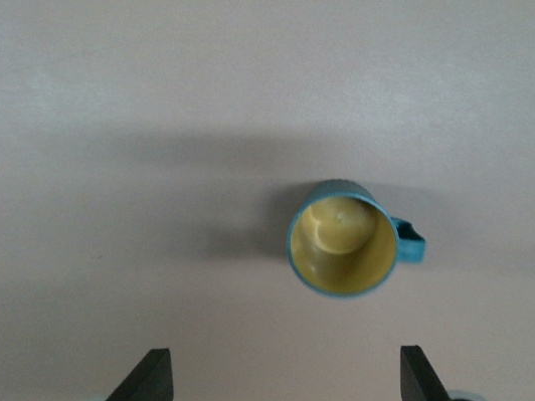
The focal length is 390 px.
Camera view: the cup left or right of the gripper? Answer in JSON.
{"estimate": "right"}
Looking at this photo, what's the depth of the cup, in inches? Roughly is fine. Answer in JSON.
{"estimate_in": 15}
